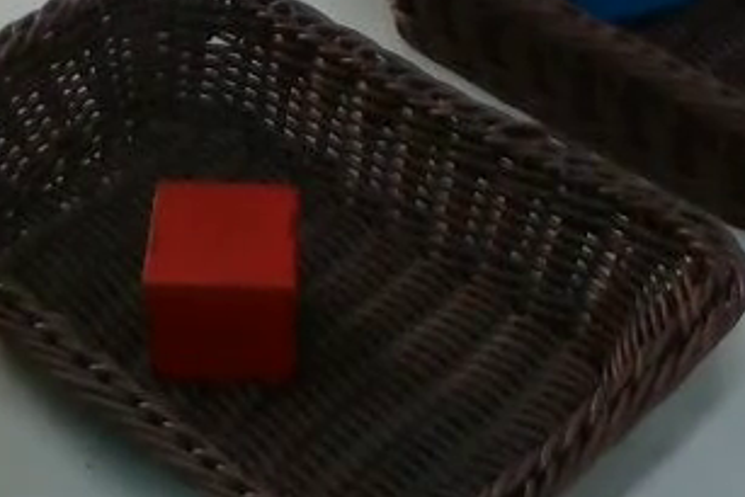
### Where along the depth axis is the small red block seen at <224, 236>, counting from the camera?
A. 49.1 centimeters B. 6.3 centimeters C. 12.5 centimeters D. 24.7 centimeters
A.

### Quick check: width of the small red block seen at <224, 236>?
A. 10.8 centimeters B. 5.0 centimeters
B.

